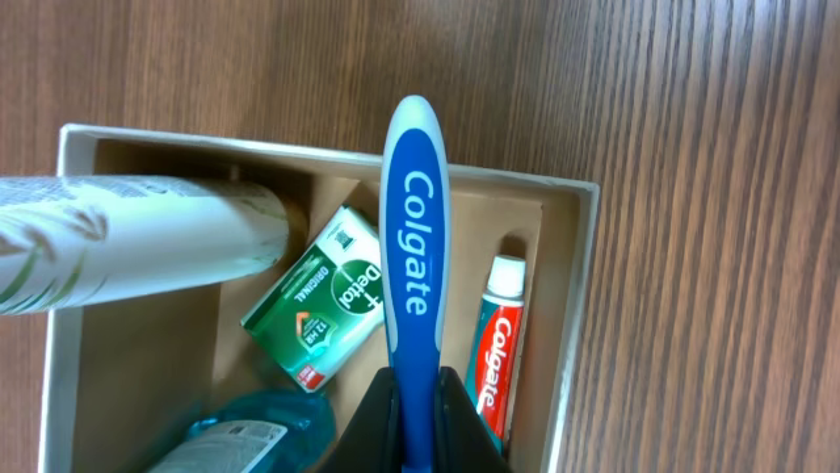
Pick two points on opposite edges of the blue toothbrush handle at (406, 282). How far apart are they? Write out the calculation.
Real span ≈ 1.2 cm
Edges: (383, 282), (446, 282)
Apparent span = 446 − 383 = 63 px
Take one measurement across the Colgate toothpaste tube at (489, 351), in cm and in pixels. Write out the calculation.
Real span ≈ 2.1 cm
Edges: (472, 349), (514, 355)
Apparent span = √((514 − 472)² + (355 − 349)²) = 42 px
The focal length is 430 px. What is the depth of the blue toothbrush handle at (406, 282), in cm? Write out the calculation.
Depth = focal length × real span / apparent span = 430 × 1.2 / 63 = 8.2 cm
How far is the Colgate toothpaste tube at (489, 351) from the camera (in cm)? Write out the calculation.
Depth = focal length × real span / apparent span = 430 × 2.1 / 42 = 21.5 cm
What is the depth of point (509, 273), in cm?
21.1
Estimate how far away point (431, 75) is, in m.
0.230
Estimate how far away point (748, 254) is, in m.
0.210
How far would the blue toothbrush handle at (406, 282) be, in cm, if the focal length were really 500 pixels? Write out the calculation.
Depth = focal length × real span / apparent span = 500 × 1.2 / 63 = 9.5 cm
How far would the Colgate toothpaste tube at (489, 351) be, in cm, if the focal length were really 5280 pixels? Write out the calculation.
Depth = focal length × real span / apparent span = 5280 × 2.1 / 42 = 264.0 cm
